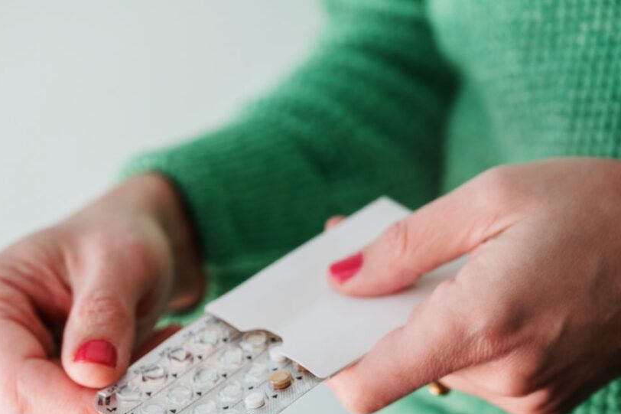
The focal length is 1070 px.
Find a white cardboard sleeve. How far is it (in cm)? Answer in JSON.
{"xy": [319, 305], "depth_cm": 36.2}
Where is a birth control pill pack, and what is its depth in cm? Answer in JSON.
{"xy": [261, 348], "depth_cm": 34.9}
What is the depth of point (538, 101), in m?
0.43
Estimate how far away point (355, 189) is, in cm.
49.0
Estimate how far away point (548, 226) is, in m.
0.32
